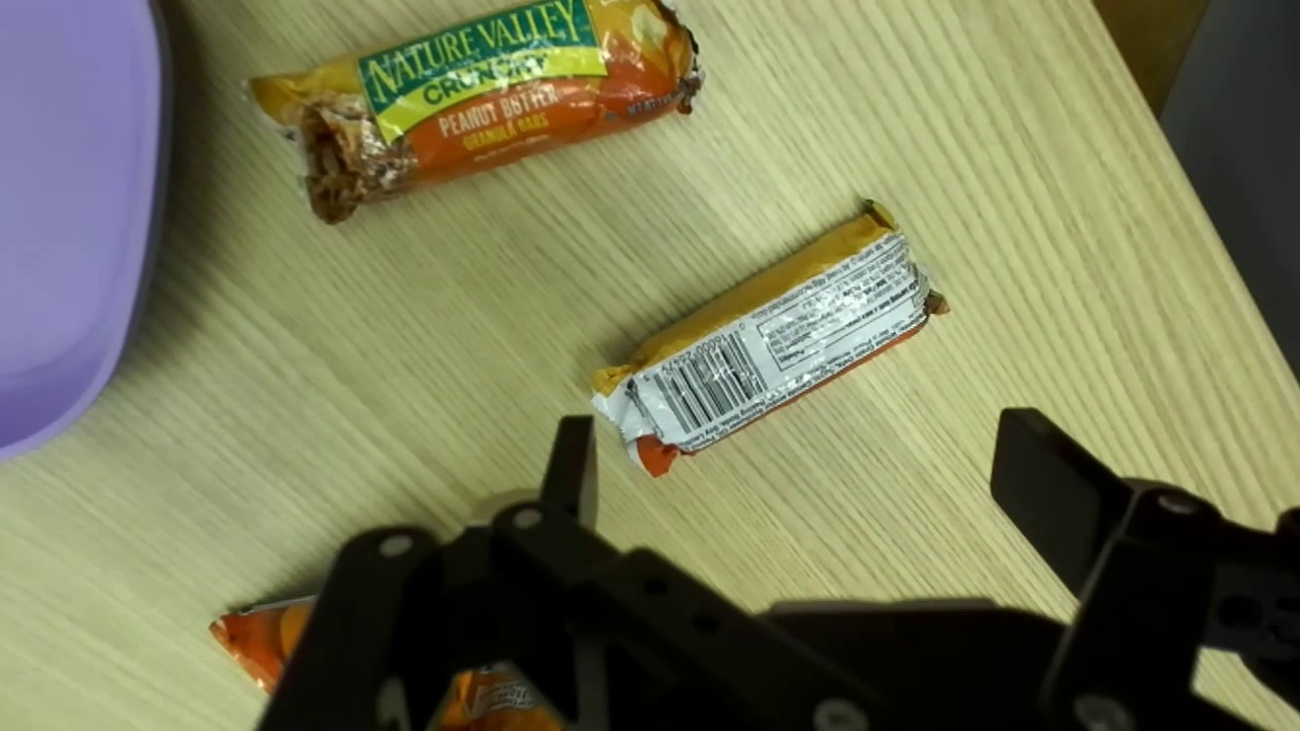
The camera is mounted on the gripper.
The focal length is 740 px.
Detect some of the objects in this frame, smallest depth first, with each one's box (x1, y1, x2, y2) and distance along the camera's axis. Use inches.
- orange snack bag: [250, 0, 703, 223], 8.3 in
- purple plastic bowl: [0, 0, 171, 460], 8.6 in
- orange snack bag: [592, 202, 948, 476], 9.6 in

